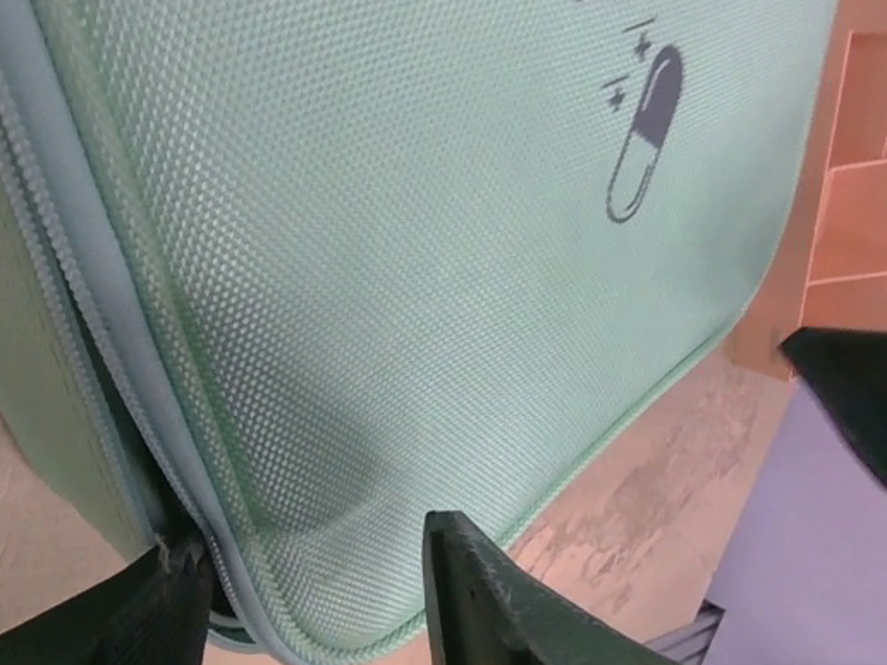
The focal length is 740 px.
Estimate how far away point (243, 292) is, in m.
0.112
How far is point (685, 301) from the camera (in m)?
0.226
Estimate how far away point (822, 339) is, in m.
0.261
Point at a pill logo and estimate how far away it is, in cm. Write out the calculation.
Position in the image: (662, 90)
Opposite edges: (616, 222), (677, 49)
Size in pixels = √((677 − 616)² + (222 − 49)²) = 183 px
True size ≈ 4.3 cm
Depth = focal length × true size ÷ size in pixels = 740 × 4.3 ÷ 183 = 17.4 cm
